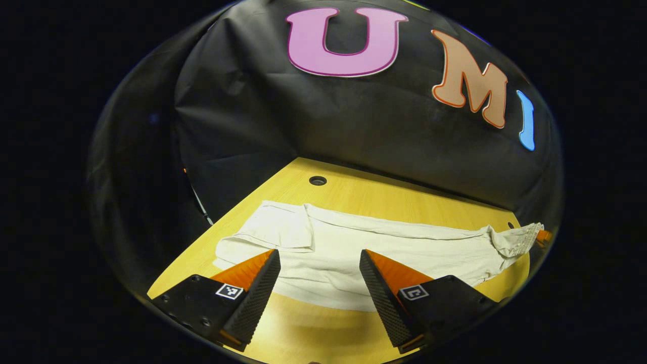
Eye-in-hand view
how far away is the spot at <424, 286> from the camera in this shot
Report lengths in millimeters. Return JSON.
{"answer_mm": 56}
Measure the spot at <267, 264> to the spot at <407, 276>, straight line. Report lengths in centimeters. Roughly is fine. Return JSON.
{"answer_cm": 10}
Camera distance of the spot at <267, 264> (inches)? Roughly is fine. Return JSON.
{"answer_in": 4}
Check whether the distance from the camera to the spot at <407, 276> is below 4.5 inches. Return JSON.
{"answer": true}
